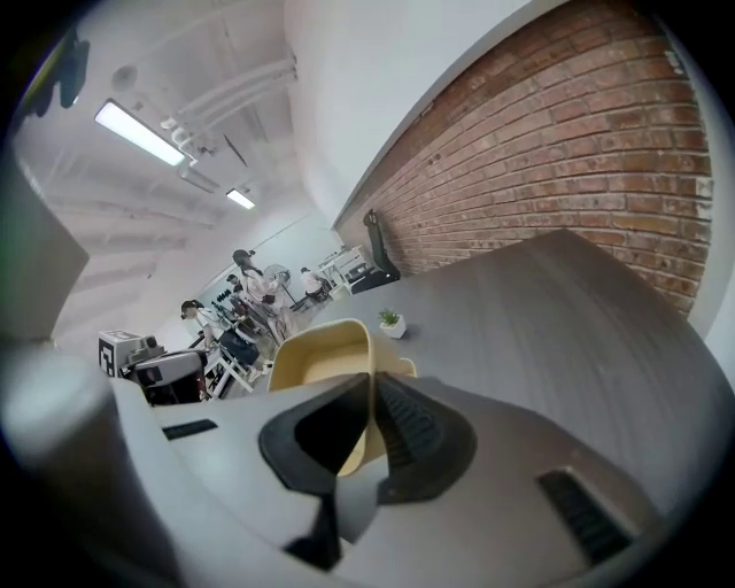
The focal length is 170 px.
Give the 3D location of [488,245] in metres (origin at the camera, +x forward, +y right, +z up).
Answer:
(0.828, 0.621, 0.239)

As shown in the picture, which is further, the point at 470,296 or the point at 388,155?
the point at 388,155

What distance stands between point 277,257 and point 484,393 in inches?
201.51

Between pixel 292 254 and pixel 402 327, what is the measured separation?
4.77 metres

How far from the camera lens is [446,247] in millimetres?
1168

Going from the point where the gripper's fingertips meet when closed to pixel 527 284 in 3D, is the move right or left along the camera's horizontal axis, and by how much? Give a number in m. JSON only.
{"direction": "right", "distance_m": 0.391}

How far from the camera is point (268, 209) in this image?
4.04m

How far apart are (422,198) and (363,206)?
3.739 feet

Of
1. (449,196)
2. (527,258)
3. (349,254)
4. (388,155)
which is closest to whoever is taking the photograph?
(527,258)

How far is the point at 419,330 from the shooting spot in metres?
0.44

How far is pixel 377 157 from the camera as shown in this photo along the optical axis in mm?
1028

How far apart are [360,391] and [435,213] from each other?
1.19 metres

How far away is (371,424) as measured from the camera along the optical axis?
0.10 meters

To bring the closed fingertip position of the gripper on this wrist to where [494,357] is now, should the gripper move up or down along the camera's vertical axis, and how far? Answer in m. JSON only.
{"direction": "down", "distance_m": 0.070}

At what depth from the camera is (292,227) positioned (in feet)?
14.33

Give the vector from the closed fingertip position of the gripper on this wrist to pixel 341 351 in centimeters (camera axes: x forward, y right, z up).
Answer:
(6.8, -2.7, -1.3)

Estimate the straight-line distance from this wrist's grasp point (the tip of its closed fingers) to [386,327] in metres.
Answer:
0.34

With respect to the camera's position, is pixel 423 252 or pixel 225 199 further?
pixel 225 199

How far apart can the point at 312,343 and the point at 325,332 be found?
0.04m

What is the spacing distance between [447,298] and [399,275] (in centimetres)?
144.7

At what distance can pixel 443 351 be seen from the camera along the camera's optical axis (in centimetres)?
33.9

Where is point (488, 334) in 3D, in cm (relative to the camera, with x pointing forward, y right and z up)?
(31.0, 23.3, -9.3)

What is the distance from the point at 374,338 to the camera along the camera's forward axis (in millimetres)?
124

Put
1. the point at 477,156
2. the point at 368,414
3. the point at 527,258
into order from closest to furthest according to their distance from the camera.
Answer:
1. the point at 368,414
2. the point at 527,258
3. the point at 477,156

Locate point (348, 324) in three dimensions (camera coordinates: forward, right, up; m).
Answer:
(0.149, -0.023, -0.031)

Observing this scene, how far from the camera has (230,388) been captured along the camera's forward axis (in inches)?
90.96

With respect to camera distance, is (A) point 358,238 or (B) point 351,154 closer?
(B) point 351,154
